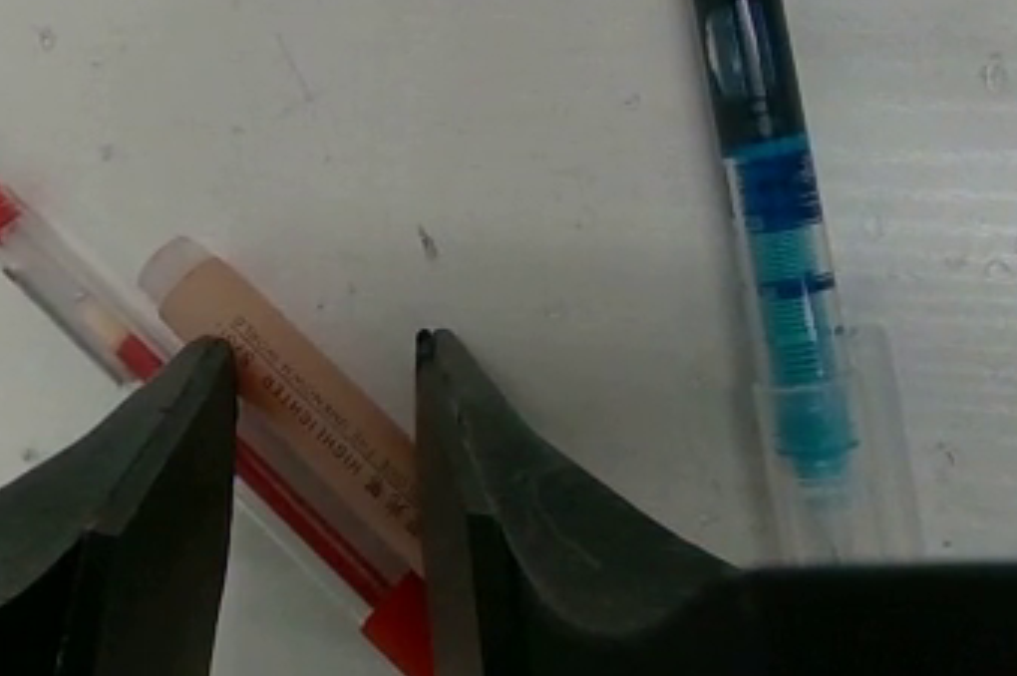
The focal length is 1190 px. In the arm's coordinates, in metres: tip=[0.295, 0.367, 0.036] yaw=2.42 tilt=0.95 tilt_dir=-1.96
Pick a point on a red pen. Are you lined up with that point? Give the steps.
Red pen: at (49, 270)
Going straight down, the gripper lands at: (350, 352)
Gap right in the picture ≈ -0.048 m
Gap up in the picture ≈ 0.011 m
Picture right, in the arm's axes = (cos(yaw), sin(yaw)) = (cos(2.42), sin(2.42)) = (-0.751, 0.661)
Picture up, in the arm's axes = (-sin(yaw), cos(yaw)) = (-0.661, -0.751)
Move = gap right · picture right + gap up · picture up = -0.048 · (-0.751, 0.661) + 0.011 · (-0.661, -0.751) = (0.029, -0.040) m
New position = tip + move = (0.295, 0.367) + (0.029, -0.040) = (0.324, 0.327) m
Length of the move = √(0.029² + (-0.040)²) = 0.049 m
Lined up (within 0.02 m)? 0.049 ≥ 0.02, so no
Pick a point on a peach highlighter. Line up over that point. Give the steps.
Peach highlighter: at (306, 423)
Going straight down, the gripper lands at: (350, 352)
Gap right in the picture ≈ -0.006 m
Gap up in the picture ≈ -0.009 m
Picture right, in the arm's axes = (cos(yaw), sin(yaw)) = (cos(2.42), sin(2.42)) = (-0.751, 0.661)
Picture up, in the arm's axes = (-sin(yaw), cos(yaw)) = (-0.661, -0.751)
Move = gap right · picture right + gap up · picture up = -0.006 · (-0.751, 0.661) + (-0.009) · (-0.661, -0.751) = (0.010, 0.003) m
New position = tip + move = (0.295, 0.367) + (0.010, 0.003) = (0.305, 0.370) m
Length of the move = √(0.010² + 0.003²) = 0.010 m
Lined up before the move (within 0.02 m)? 0.010 < 0.02, so yes
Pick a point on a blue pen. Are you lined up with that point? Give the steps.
Blue pen: at (737, 79)
Going straight down, the gripper lands at: (350, 352)
Gap right in the picture ≈ 0.050 m
Gap up in the picture ≈ 0.033 m
Picture right, in the arm's axes = (cos(yaw), sin(yaw)) = (cos(2.42), sin(2.42)) = (-0.751, 0.661)
Picture up, in the arm's axes = (-sin(yaw), cos(yaw)) = (-0.661, -0.751)
Move = gap right · picture right + gap up · picture up = 0.050 · (-0.751, 0.661) + 0.033 · (-0.661, -0.751) = (-0.059, 0.008) m
New position = tip + move = (0.295, 0.367) + (-0.059, 0.008) = (0.236, 0.375) m
Length of the move = √((-0.059)² + 0.008²) = 0.060 m
Lined up (within 0.02 m)? 0.060 ≥ 0.02, so no
